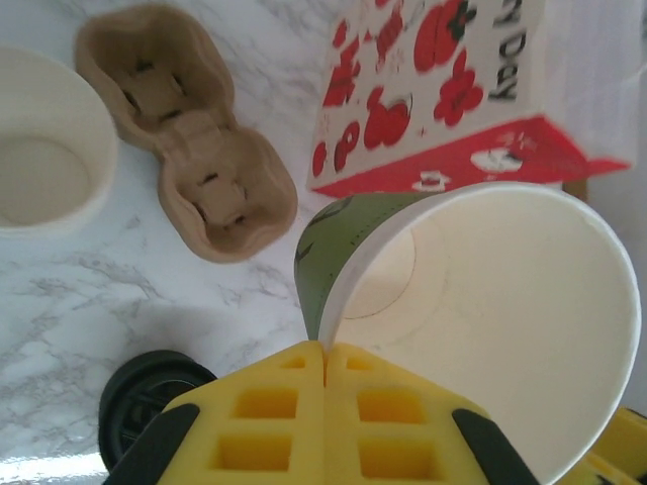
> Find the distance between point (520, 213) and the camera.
11.7 cm.
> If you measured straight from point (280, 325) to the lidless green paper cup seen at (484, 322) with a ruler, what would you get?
28.4 cm.
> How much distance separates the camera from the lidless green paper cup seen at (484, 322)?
15.1 cm.
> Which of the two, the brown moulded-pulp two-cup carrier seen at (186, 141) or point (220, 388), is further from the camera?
The brown moulded-pulp two-cup carrier seen at (186, 141).
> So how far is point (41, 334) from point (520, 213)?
34.9 cm.
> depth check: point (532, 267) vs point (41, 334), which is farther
Point (41, 334).
